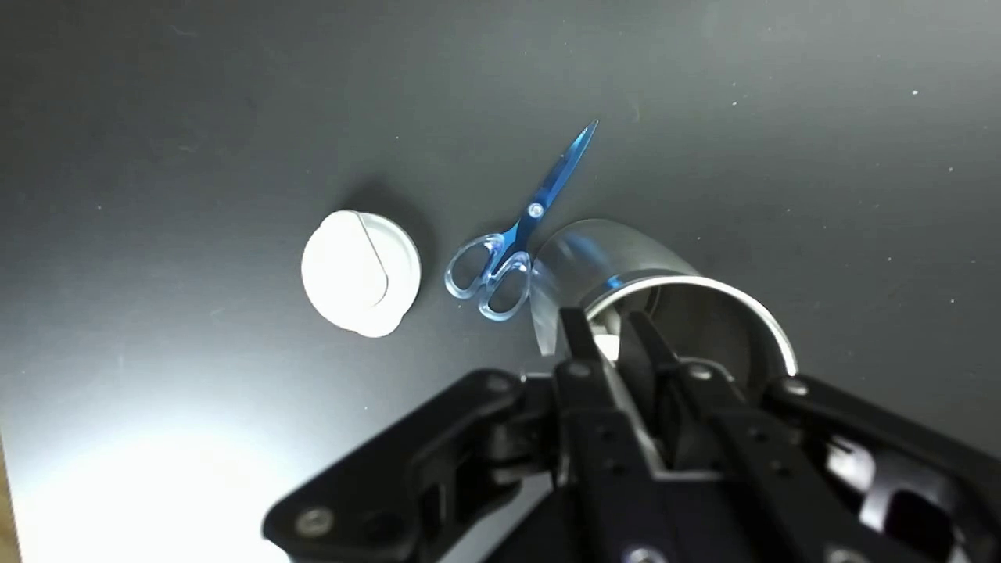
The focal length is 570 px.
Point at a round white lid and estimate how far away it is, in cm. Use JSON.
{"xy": [362, 274], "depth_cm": 41.8}
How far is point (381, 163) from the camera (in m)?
0.420
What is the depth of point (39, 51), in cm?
41.7
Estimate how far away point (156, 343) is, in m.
0.453
